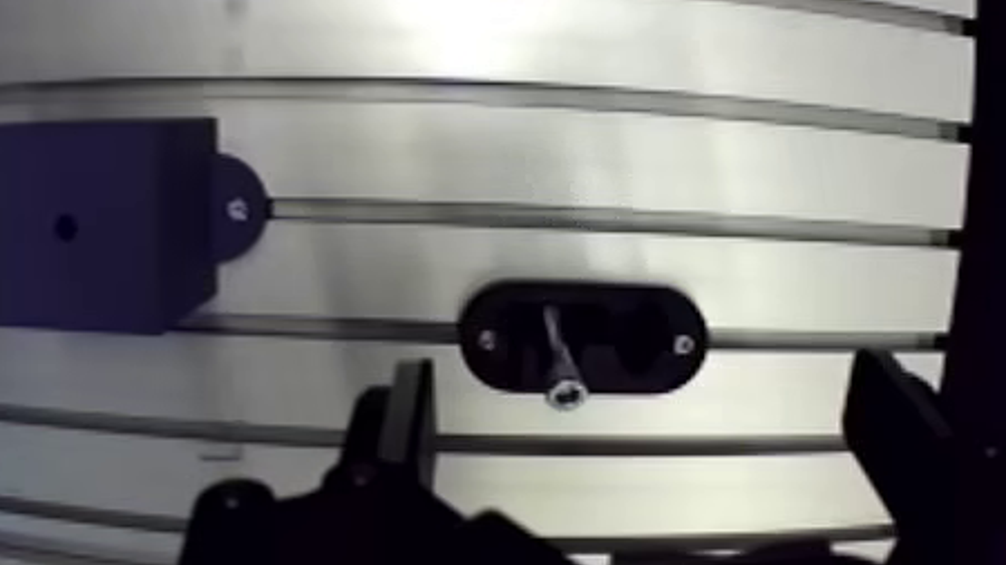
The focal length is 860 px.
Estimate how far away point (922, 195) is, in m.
0.354
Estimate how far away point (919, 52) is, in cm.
34.1
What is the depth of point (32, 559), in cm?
37.2
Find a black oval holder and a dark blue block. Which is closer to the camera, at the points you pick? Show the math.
Black oval holder: pixel (640, 340), depth ≈ 33.2 cm
Dark blue block: pixel (88, 224), depth ≈ 27.4 cm
Compare the depths: 27.4 < 33.2
Answer: dark blue block
